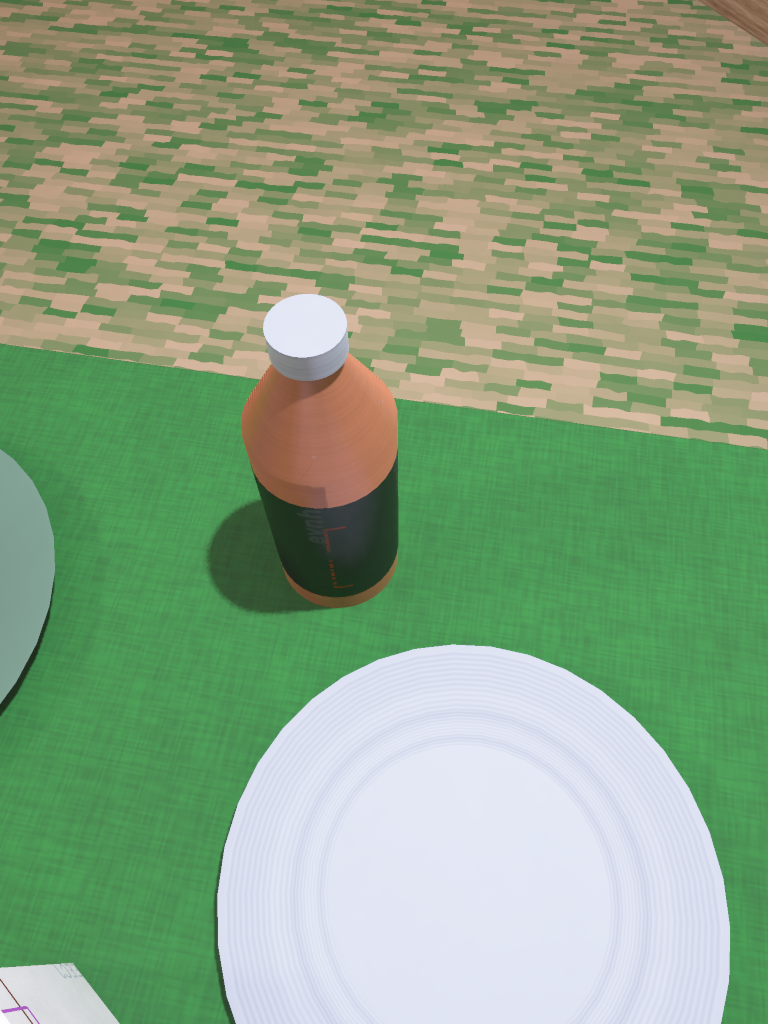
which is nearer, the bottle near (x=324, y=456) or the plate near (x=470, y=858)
The bottle is closer.
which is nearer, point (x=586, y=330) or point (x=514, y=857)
Point (x=514, y=857) is closer.
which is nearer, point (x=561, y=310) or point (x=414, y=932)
Point (x=414, y=932) is closer.
